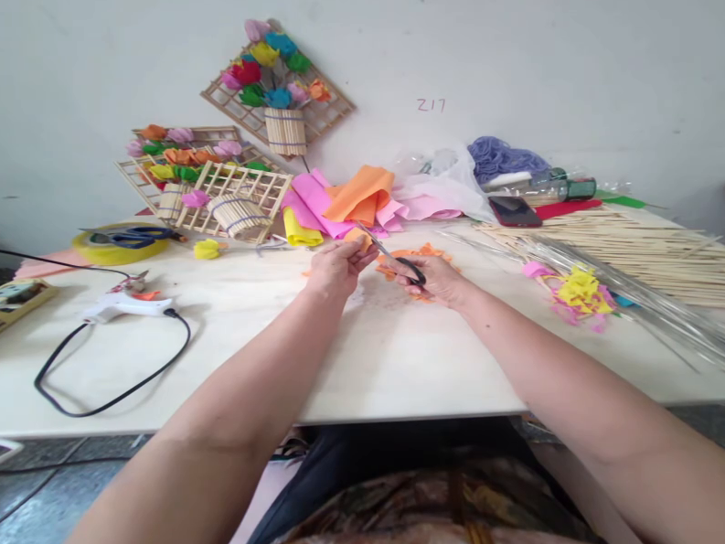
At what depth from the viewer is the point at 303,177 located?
2.204 ft

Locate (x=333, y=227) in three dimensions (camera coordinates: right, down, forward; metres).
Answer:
(-0.053, -0.115, 0.561)

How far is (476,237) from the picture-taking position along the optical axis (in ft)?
1.736

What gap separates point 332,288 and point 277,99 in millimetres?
532

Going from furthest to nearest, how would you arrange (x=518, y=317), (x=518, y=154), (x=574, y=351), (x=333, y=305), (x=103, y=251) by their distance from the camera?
(x=518, y=154) > (x=103, y=251) > (x=333, y=305) > (x=518, y=317) > (x=574, y=351)

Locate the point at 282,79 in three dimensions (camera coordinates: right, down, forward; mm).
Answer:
(-156, -507, 563)

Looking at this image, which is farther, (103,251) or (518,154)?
(518,154)

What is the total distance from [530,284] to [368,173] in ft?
1.489

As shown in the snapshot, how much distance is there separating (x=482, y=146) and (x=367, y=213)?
1.128 feet

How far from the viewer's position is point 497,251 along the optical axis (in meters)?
0.486

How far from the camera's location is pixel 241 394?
0.236 meters

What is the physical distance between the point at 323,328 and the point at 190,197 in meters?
0.447

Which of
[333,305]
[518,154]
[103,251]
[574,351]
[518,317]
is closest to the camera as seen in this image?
[574,351]

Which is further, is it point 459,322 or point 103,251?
point 103,251

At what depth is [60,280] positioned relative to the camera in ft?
1.643

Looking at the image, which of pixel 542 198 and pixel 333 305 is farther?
pixel 542 198

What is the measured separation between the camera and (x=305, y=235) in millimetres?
523

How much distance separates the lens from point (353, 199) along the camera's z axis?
55.2cm

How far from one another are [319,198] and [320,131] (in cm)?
22.1

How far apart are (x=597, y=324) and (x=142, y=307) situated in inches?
22.46

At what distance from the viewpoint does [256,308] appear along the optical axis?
0.402 m

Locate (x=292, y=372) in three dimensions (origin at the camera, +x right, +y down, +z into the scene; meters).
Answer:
(-0.061, 0.118, 0.266)

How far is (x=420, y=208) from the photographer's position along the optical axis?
0.589m
